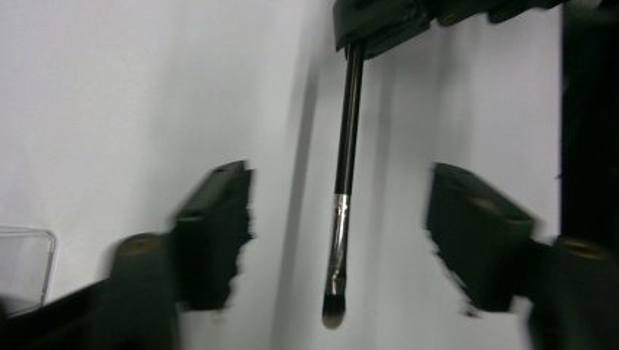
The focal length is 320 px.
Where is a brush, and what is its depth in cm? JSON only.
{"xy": [333, 302], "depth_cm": 11.8}
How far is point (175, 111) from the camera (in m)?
0.205
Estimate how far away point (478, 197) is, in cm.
7.9
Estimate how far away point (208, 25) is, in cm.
21.3
